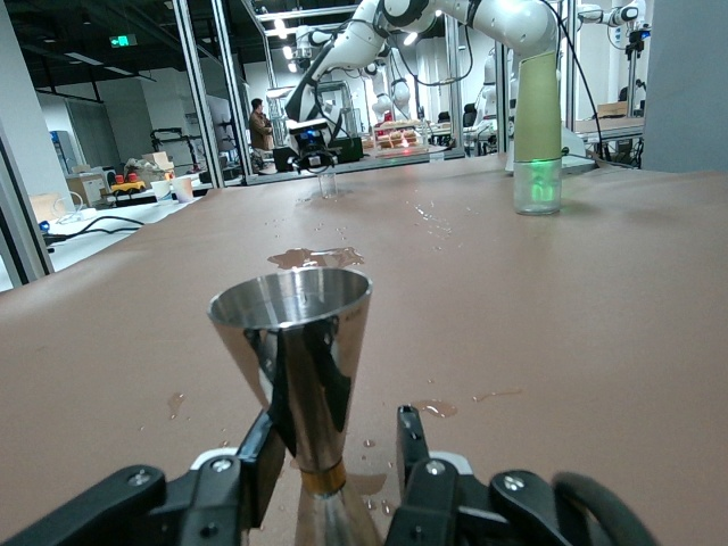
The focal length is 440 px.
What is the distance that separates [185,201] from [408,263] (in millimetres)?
1317

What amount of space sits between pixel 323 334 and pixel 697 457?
20.1 centimetres

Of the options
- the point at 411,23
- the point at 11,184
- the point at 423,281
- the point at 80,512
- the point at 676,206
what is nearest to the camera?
the point at 80,512

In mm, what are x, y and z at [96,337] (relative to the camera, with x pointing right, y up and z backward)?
(-265, -58, -427)

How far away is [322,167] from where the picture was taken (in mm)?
1128

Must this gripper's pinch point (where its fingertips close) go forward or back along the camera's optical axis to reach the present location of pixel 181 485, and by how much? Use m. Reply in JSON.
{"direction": "back", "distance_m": 0.048}

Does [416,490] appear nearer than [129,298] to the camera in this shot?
Yes

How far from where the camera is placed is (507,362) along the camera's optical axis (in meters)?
0.298

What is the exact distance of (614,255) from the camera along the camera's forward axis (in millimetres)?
476

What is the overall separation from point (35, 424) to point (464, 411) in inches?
11.07

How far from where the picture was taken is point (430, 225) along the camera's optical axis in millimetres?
720

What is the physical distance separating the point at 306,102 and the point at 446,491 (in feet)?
4.034

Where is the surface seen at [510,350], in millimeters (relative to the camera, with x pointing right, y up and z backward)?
(101, -52, -312)

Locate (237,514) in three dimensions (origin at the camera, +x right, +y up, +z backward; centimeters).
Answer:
(-2.7, -4.9, -9.1)

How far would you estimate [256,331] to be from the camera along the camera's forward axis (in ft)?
0.338

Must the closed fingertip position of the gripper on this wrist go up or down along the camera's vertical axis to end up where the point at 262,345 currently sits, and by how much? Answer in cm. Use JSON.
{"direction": "up", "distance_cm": 4.6}

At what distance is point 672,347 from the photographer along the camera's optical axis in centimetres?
28.9

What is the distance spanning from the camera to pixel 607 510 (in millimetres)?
89

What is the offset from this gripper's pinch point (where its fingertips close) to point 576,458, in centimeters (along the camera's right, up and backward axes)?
(11.0, -2.4, -4.5)

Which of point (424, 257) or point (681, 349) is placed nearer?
point (681, 349)

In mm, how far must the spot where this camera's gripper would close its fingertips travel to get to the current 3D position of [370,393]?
120

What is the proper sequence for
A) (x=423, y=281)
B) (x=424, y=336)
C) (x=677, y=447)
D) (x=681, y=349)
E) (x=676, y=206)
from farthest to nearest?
(x=676, y=206)
(x=423, y=281)
(x=424, y=336)
(x=681, y=349)
(x=677, y=447)

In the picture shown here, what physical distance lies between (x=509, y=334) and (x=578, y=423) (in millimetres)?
108

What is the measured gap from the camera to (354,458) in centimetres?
22.8

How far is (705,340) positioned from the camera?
0.958 ft

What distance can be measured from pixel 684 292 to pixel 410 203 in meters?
0.631

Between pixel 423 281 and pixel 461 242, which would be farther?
pixel 461 242
